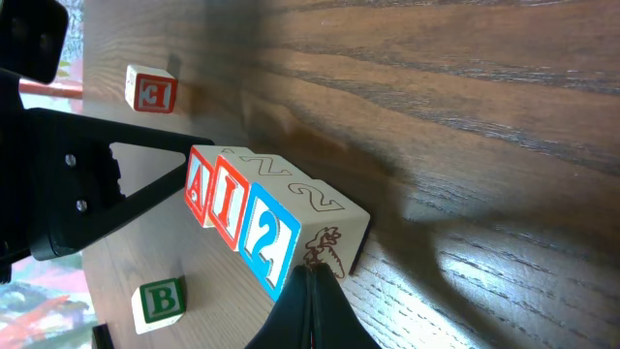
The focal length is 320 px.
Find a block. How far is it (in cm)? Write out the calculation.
Position in the image: (158, 301)
Edges: (133, 311), (183, 299)
Span in pixels = sqrt((183 - 133)^2 + (311 - 299)^2) = 51 px
Physical span: about 3.8 cm
Distance = focal length * physical span / span in pixels = 320 * 3.8 / 51 = 23.8 cm
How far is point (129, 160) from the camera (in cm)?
37.4
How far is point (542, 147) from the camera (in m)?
0.07
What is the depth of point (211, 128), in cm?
20.2
